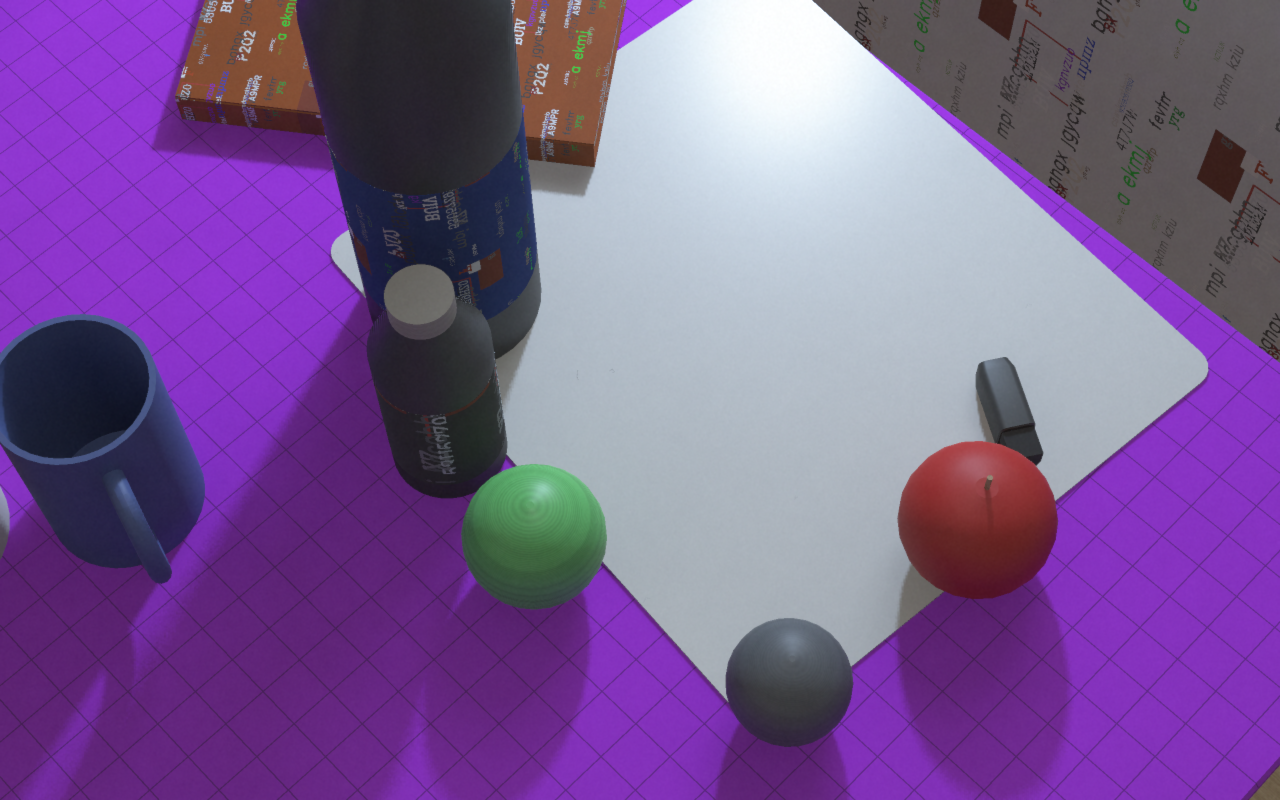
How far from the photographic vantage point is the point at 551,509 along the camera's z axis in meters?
0.930

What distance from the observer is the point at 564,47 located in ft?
3.642

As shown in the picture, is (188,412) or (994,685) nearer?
(994,685)

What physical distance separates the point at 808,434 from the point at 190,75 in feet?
1.249

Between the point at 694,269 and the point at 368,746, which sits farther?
the point at 694,269

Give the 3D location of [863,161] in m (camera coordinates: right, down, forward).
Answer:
(0.117, -0.125, 1.096)

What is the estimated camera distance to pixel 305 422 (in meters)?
1.029

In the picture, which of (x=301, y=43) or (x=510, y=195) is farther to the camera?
(x=301, y=43)

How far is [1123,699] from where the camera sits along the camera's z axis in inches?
37.59

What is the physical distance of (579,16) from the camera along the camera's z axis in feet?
3.674

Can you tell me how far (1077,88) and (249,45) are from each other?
0.688m

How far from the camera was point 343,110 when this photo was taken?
2.833 ft

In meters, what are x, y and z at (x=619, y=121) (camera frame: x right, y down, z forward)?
(-0.011, -0.148, 1.111)

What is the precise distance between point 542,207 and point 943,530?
0.289 meters

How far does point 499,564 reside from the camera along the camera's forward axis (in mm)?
931

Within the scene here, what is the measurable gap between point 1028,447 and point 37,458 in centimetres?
45.5

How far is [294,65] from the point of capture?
110.7 centimetres
